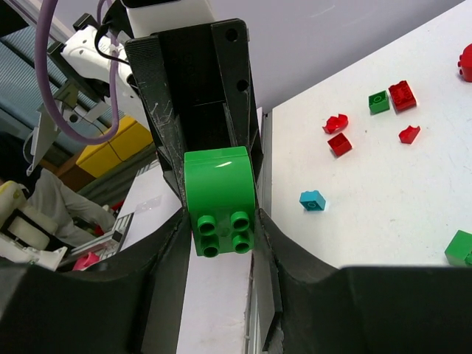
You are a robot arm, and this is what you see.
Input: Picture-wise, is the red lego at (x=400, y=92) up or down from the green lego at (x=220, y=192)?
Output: Up
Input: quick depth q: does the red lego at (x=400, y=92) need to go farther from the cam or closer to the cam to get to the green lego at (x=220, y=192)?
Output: Closer
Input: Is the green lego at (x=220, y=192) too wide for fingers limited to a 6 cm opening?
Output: No
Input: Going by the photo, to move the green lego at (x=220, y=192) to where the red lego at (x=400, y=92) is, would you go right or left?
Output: Right
